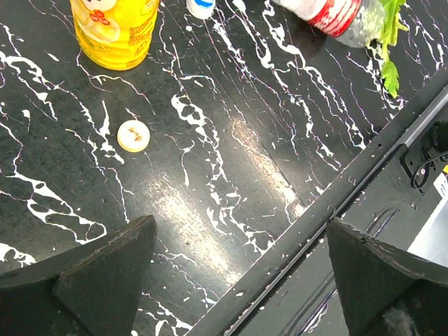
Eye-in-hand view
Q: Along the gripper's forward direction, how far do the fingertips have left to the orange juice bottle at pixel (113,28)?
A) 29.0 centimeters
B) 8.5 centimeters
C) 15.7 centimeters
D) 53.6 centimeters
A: C)
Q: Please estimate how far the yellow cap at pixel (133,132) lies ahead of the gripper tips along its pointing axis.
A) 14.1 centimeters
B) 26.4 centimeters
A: A)
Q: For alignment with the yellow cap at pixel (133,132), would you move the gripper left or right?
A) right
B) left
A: B)
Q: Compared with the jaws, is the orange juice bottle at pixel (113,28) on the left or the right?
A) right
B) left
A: B)
